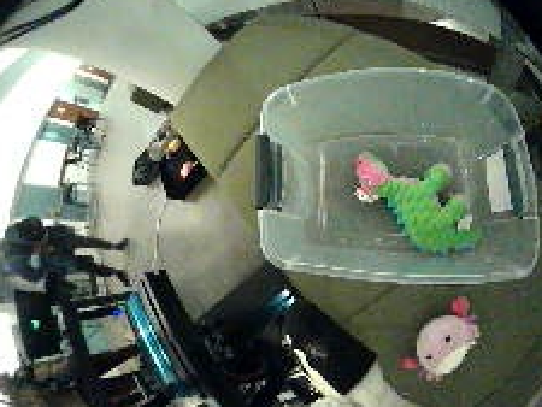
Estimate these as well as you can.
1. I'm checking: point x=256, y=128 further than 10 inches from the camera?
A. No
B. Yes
B
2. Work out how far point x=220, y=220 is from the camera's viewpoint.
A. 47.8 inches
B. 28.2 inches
A
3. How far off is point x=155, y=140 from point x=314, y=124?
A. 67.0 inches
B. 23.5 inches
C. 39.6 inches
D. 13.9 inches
A
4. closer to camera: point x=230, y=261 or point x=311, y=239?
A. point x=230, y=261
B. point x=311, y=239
B
